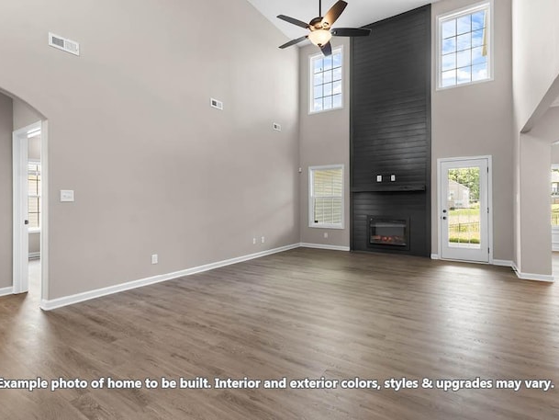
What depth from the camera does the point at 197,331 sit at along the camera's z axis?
2.89m

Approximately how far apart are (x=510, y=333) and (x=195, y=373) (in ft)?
9.20

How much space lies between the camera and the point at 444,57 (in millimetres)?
6549

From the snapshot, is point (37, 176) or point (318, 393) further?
point (37, 176)

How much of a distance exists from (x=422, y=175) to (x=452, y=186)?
607mm

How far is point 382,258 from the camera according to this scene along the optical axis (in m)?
6.62

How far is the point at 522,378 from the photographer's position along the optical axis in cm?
212

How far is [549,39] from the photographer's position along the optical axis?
270 cm

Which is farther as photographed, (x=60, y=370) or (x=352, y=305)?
(x=352, y=305)

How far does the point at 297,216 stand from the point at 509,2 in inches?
240

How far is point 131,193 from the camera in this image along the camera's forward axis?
14.1ft

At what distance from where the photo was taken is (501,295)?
399 cm

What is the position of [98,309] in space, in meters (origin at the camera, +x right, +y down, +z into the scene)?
(-2.08, 1.14, 3.47)

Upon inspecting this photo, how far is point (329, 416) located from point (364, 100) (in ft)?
23.1

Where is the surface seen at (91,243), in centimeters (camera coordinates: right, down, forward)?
(-239, 42, 385)

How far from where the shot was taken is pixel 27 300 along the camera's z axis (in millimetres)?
3802

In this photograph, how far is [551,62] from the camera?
263 cm

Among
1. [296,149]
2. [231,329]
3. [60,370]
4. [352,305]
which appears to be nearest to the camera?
[60,370]

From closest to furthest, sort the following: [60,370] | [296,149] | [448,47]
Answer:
[60,370], [448,47], [296,149]

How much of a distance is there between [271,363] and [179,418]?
78 cm

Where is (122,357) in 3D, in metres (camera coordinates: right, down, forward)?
(-1.24, 1.16, 2.39)

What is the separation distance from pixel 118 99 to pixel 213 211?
2.36 m
